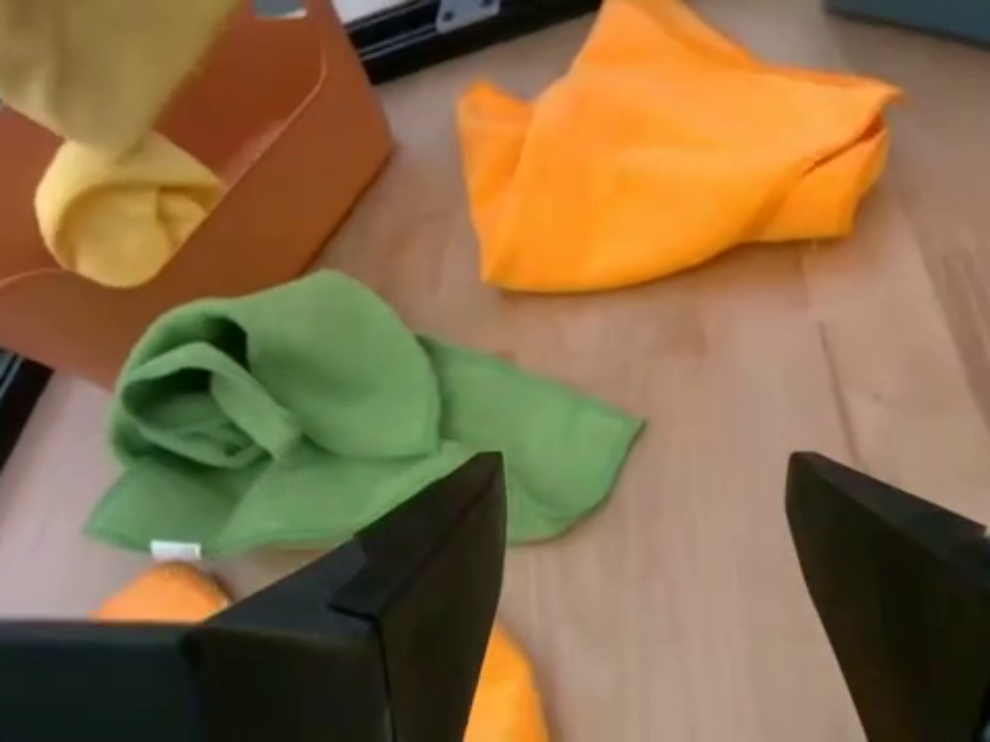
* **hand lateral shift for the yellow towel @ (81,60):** 25 cm left
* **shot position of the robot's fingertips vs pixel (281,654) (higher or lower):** higher
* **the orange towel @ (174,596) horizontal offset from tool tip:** 20 cm left
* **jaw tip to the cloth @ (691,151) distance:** 25 cm
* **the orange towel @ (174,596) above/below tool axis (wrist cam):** 14 cm down
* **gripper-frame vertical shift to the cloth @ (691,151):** 5 cm up
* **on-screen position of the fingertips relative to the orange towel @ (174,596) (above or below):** above
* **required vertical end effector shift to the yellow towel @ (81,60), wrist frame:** 9 cm up
